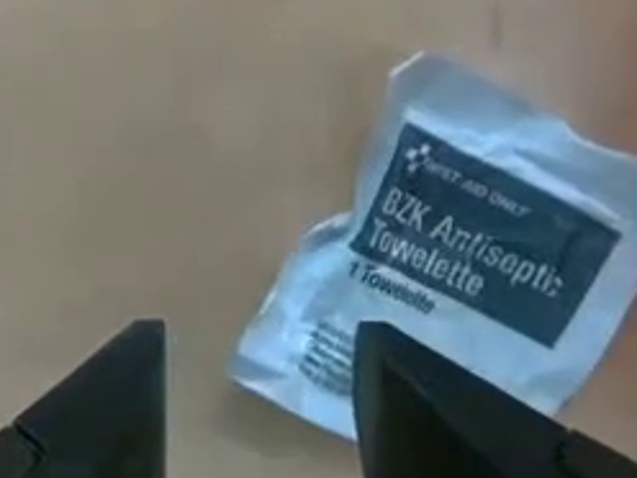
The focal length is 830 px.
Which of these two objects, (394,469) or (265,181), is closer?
(394,469)

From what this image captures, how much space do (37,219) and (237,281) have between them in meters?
0.03

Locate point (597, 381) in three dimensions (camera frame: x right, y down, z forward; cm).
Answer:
(4.3, 2.2, 13.9)

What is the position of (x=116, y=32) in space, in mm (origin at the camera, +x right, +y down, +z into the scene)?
(-28, -29, 113)

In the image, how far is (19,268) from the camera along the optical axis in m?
0.12

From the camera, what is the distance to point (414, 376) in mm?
89

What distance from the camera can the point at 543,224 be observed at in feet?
0.42

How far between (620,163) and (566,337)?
1.05 inches

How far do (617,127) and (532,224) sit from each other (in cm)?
2.0

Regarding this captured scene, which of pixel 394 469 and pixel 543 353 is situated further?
pixel 543 353

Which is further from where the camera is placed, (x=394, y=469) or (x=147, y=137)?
(x=147, y=137)

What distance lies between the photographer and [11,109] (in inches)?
4.45

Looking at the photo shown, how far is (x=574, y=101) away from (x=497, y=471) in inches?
2.91

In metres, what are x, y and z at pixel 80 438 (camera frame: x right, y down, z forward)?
(-0.020, 0.017, 0.070)

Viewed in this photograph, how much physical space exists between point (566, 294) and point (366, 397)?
0.04 metres

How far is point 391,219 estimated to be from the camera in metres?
0.12

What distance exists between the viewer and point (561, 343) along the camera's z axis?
131 mm

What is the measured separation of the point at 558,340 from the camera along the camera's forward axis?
131mm

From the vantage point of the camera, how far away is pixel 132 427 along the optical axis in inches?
2.98

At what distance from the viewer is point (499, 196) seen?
125 mm

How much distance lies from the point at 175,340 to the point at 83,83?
0.133ft
